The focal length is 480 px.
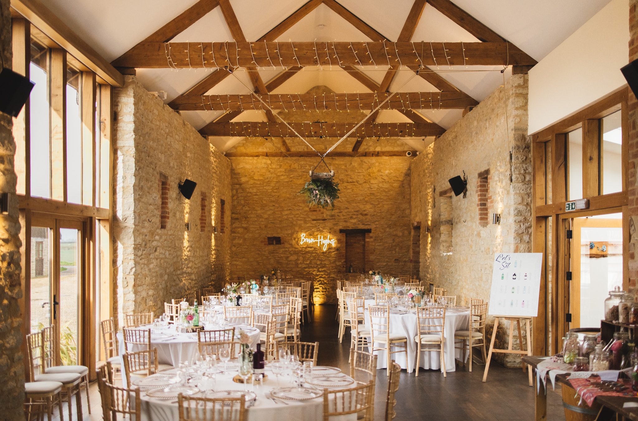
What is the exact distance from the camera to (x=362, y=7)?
8508 mm

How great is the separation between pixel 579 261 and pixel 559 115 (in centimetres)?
189

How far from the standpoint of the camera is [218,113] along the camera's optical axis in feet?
38.2

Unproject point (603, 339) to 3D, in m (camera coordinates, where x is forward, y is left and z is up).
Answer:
(3.88, -2.31, -1.05)

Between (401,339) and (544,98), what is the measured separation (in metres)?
3.80

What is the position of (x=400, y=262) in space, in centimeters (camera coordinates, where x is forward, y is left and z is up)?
(1479, -251, -159)

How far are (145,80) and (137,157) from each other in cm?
143

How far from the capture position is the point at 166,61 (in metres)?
6.73

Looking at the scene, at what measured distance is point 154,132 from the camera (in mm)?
7824

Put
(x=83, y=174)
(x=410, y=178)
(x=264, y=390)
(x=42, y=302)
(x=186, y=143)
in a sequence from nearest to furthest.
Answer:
(x=264, y=390), (x=42, y=302), (x=83, y=174), (x=186, y=143), (x=410, y=178)

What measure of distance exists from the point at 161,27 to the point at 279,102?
304 centimetres

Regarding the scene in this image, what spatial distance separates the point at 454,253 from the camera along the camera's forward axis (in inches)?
393

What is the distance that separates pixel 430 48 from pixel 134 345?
5.43 metres

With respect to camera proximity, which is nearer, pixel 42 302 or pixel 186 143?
pixel 42 302

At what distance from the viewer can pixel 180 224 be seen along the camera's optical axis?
9.34m

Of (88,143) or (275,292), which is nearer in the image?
(88,143)

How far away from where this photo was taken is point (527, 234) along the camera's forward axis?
692cm

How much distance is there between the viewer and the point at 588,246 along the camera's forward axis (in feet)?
19.6

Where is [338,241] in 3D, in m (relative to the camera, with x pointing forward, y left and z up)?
(14.80, -0.60, -0.97)

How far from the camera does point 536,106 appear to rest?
6641 mm

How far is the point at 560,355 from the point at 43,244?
5418 millimetres

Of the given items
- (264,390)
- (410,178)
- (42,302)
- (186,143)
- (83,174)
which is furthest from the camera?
(410,178)

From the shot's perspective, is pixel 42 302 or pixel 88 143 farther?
pixel 88 143
